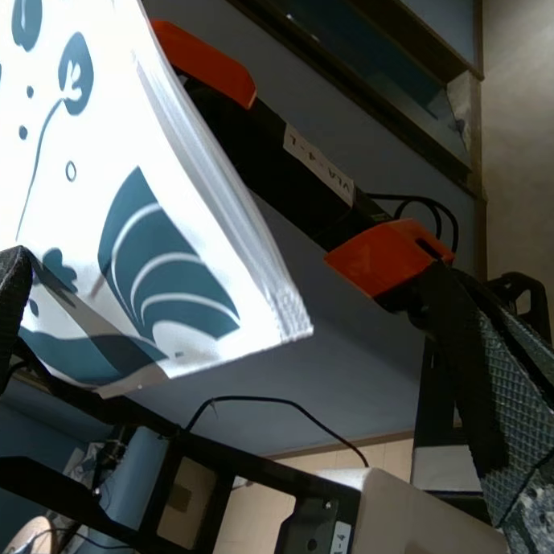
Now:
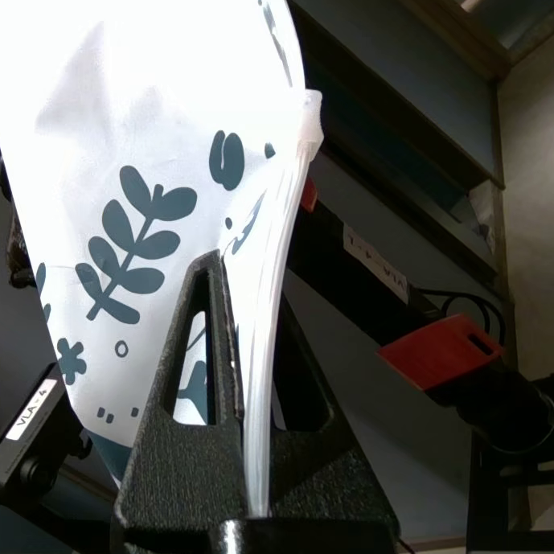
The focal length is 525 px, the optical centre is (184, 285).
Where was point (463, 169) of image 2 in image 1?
[441, 60]
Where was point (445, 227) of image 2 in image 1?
[419, 124]
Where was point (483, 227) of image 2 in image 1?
[459, 122]
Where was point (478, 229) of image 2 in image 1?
[454, 125]
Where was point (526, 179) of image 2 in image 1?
[505, 68]
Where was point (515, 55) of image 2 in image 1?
out of view
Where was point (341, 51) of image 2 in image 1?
out of view
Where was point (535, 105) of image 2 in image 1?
out of view
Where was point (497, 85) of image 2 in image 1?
out of view
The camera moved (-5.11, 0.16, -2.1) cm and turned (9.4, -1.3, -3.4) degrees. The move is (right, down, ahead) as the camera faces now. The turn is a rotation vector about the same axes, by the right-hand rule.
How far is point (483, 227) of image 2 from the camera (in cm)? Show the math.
Same point in image 1: (459, 122)
Lens distortion: small
Corrected for the turn = (459, 122) rotated by (-9.4, 1.3, 3.4) degrees = (471, 228)
Shift in x = 471 − 483 = -12 px
Pixels from centre = 471 − 184 = 287 px
Depth = (focal length × move right − pixels from centre × move ahead) / shift = (525 × (-5.11) − 287 × (-2.1)) / (-12) = (-2682.75 − (-602.7)) / (-12) = -2080.05 / (-12) = 173.3 cm
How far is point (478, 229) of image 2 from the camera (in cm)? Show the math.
Same point in image 1: (454, 125)
Lens distortion: small
Corrected for the turn = (454, 125) rotated by (-9.4, 1.3, 3.4) degrees = (466, 230)
Shift in x = 466 − 478 = -12 px
Pixels from centre = 466 − 184 = 282 px
Depth = (focal length × move right − pixels from centre × move ahead) / shift = (525 × (-5.11) − 282 × (-2.1)) / (-12) = (-2682.75 − (-592.2)) / (-12) = -2090.55 / (-12) = 174.2 cm
